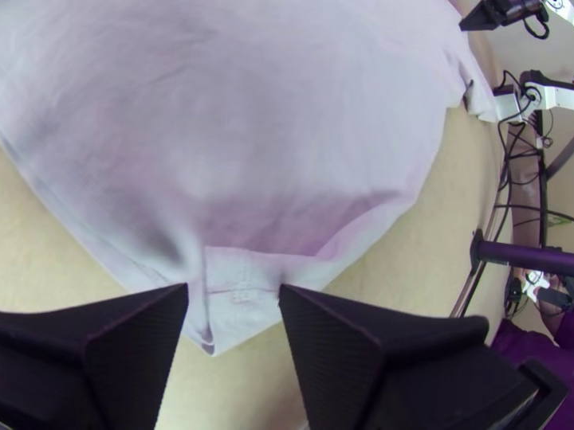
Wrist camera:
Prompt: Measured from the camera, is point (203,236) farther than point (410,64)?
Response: no

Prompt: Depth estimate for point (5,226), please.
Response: 79 mm

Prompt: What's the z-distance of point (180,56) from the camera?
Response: 120 mm

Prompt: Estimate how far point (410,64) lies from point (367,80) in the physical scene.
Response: 84 mm

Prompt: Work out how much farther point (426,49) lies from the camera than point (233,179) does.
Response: 111 mm

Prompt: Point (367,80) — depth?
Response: 191 mm

